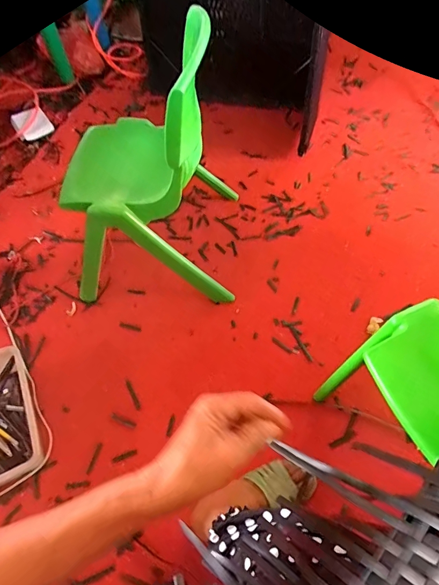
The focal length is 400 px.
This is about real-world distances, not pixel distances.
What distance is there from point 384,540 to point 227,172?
1.098 metres

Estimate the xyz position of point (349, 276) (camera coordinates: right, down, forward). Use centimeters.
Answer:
(33.1, -4.0, 101.6)

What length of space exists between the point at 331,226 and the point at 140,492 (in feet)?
3.197

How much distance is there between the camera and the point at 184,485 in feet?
0.988

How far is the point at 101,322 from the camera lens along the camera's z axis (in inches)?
39.56

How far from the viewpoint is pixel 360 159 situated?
1.297 metres

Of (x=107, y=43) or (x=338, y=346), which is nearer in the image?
(x=338, y=346)

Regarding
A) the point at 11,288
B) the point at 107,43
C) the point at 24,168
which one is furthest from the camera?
the point at 107,43

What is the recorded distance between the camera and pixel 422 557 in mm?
277

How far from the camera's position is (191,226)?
3.723 ft

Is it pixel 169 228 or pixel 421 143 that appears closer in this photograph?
pixel 169 228

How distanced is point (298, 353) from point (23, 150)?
1.093 meters

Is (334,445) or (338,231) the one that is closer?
(334,445)

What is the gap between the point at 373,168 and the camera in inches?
49.84

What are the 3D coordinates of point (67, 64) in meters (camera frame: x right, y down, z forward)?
(-0.570, -0.854, 1.522)

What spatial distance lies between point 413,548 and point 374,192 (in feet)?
3.578

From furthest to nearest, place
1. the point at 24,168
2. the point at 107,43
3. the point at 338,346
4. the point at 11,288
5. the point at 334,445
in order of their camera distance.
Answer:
the point at 107,43 > the point at 24,168 > the point at 11,288 > the point at 338,346 > the point at 334,445

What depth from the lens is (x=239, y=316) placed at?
0.954m

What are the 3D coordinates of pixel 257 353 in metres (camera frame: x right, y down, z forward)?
(0.088, 0.140, 0.909)

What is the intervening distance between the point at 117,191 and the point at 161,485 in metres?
0.887

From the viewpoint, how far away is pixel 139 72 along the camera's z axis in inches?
63.45

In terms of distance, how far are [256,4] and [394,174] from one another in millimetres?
699

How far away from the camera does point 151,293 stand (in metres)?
1.023
